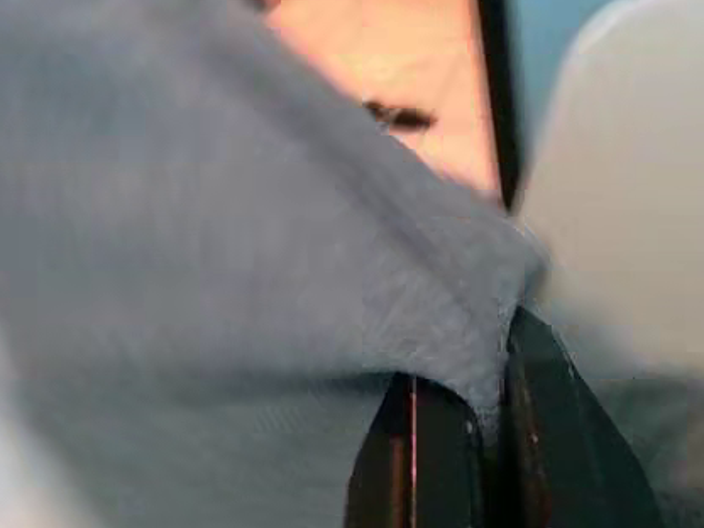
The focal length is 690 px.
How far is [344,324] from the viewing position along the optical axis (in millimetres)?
99

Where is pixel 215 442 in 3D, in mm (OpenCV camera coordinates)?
(-23, 30, 118)

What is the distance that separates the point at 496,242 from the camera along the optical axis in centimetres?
9.0

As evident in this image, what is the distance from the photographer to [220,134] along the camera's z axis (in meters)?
0.119

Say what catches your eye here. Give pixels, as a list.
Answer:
- grey fabric (198,244)

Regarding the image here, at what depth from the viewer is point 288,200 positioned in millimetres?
107

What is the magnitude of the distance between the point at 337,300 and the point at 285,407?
0.022m

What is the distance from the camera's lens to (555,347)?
8.4cm

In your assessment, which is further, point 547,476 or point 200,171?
point 200,171

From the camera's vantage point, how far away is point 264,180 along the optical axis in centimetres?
11.2

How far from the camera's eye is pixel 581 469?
2.79 inches

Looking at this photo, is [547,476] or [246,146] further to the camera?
[246,146]

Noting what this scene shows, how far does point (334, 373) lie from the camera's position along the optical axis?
0.102m

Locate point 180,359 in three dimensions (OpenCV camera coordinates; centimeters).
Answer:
(-2.9, 1.6, 11.9)

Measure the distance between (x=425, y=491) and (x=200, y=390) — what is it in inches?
2.25

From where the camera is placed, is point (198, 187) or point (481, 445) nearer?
point (481, 445)
